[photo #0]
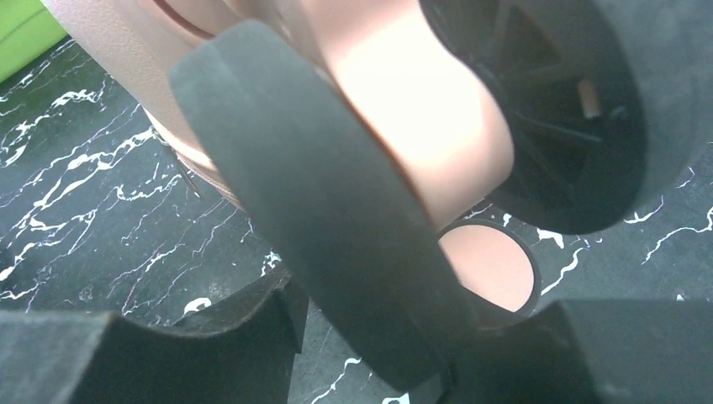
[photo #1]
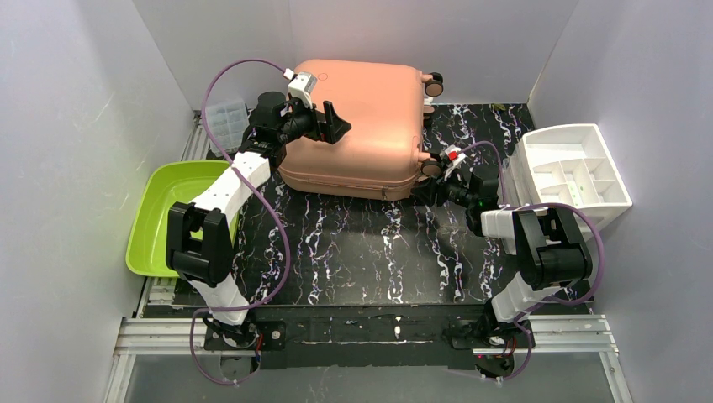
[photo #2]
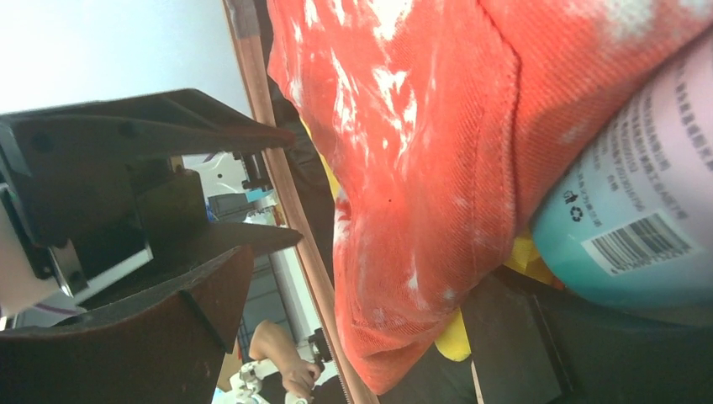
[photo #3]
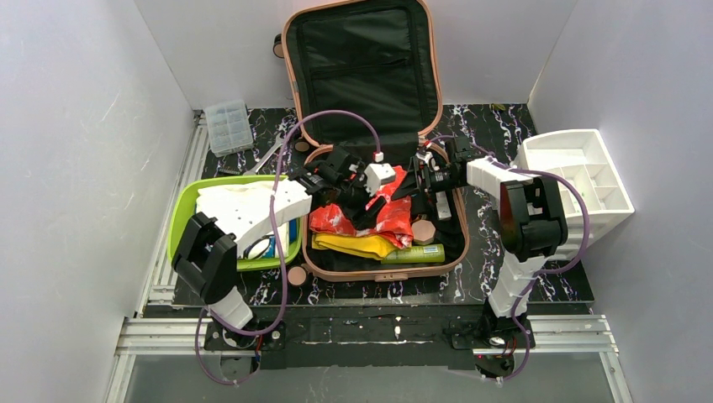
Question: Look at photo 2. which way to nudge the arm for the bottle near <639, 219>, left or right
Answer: I'd say right.

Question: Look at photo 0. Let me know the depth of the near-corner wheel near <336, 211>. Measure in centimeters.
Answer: It's about 3.8 cm away.

